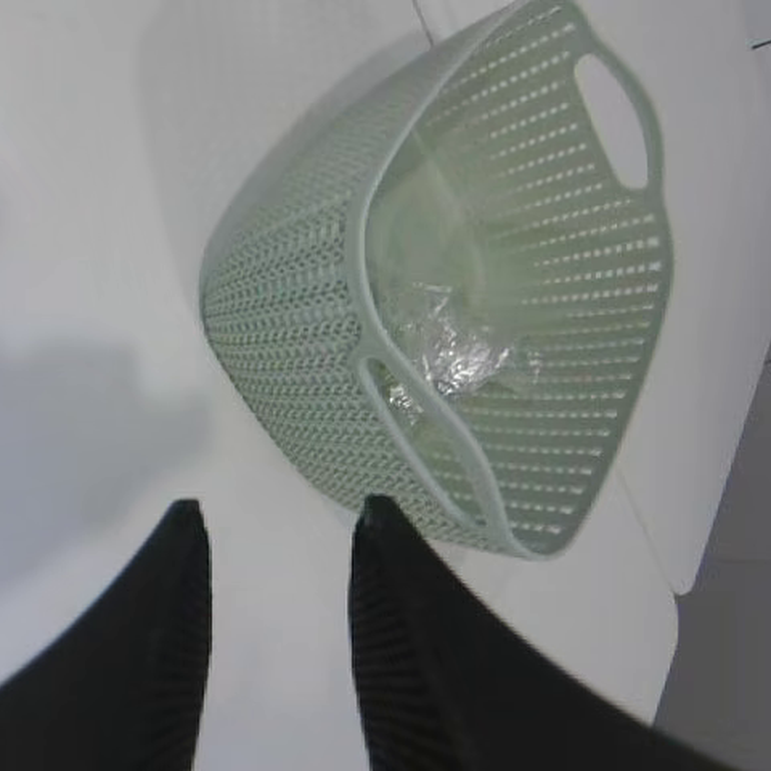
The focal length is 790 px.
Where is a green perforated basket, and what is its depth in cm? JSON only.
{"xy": [299, 305], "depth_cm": 23.0}
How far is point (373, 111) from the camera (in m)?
0.268
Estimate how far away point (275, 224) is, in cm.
24.8
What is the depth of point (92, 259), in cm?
25.8
